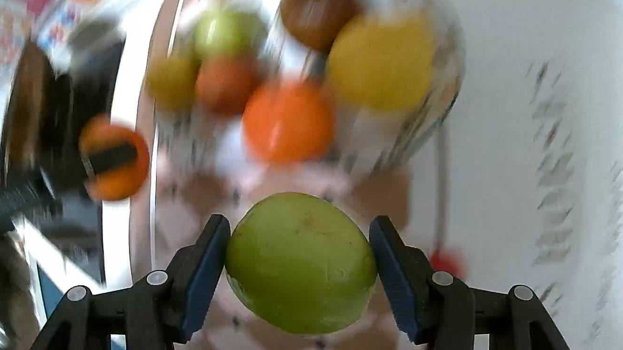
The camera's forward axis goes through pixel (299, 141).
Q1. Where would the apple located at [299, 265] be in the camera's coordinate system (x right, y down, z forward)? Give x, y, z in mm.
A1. (0, 37, 86)

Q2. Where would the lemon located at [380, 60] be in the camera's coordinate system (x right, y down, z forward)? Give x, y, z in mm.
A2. (41, -42, 136)

